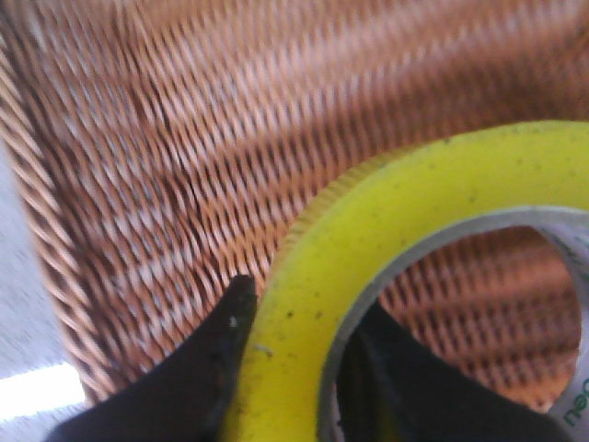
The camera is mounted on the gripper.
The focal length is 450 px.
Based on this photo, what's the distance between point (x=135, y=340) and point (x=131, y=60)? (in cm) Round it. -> approx. 12 centimeters
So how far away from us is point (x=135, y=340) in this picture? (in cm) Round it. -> approx. 17 centimeters
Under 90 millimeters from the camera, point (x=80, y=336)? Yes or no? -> no
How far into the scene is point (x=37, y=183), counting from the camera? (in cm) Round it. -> approx. 16 centimeters
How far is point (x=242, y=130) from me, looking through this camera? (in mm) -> approx. 196 millimeters
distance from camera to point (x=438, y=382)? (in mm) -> approx. 69 millimeters
